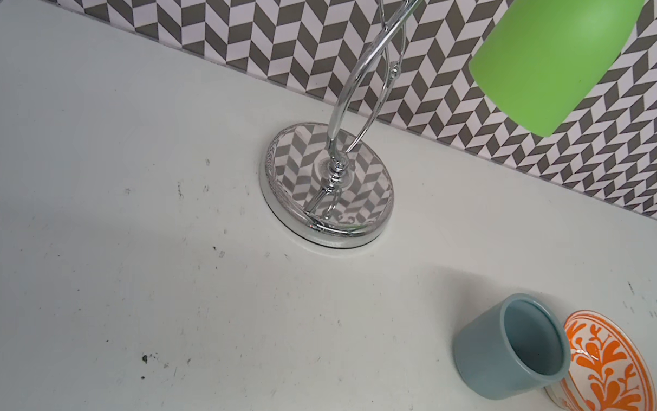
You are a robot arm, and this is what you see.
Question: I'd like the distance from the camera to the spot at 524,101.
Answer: 261 mm

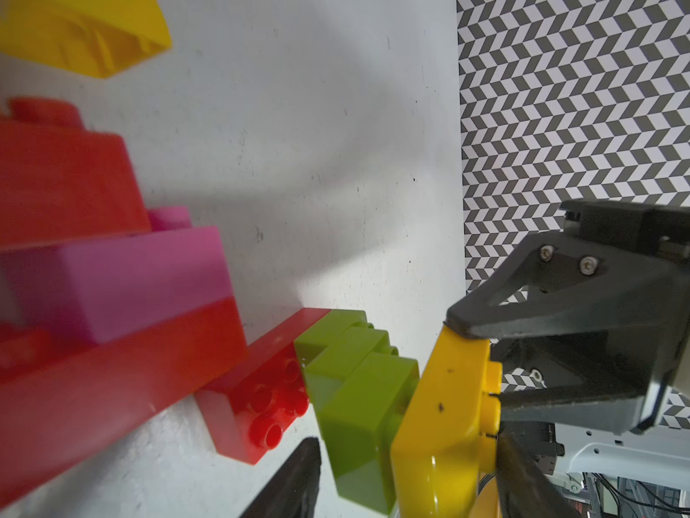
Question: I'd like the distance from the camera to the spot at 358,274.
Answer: 214 mm

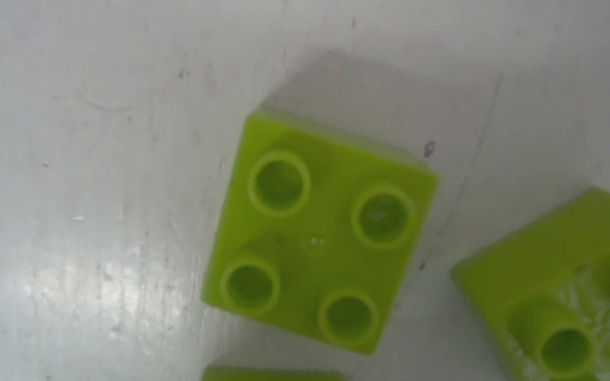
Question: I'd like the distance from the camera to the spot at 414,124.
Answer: 89 mm

